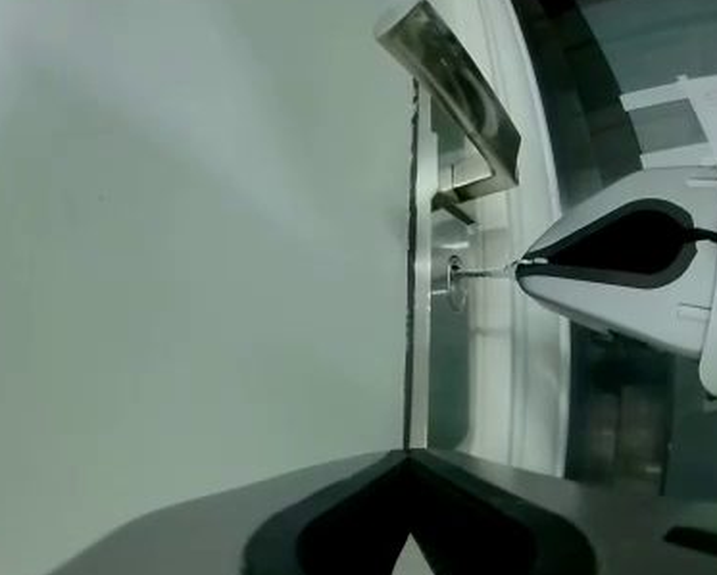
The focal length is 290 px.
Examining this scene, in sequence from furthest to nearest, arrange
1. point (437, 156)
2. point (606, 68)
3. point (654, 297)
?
point (606, 68), point (437, 156), point (654, 297)

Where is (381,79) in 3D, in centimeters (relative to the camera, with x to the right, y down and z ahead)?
(1.1, -14.3, 17.8)

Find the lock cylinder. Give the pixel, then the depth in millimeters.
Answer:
(454, 279), 185 millimeters

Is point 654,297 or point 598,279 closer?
point 654,297

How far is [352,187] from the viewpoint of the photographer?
15.2 centimetres

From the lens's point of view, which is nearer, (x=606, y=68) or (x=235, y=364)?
(x=235, y=364)

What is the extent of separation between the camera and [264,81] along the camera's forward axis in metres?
0.12

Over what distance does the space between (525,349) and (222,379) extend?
0.22 m

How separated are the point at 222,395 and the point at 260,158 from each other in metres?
0.10

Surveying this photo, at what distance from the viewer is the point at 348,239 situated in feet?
0.48

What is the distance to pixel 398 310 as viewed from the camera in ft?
0.54

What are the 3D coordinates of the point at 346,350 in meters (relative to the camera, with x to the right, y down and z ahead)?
(-0.006, 0.030, 0.137)

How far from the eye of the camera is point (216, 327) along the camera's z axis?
101 millimetres

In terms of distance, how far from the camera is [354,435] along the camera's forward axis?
0.436 feet

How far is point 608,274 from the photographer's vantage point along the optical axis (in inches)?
4.10

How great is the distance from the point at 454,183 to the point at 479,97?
7.3 centimetres

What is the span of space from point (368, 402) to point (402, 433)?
0.04 meters

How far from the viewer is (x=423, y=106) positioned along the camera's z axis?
19.7 centimetres
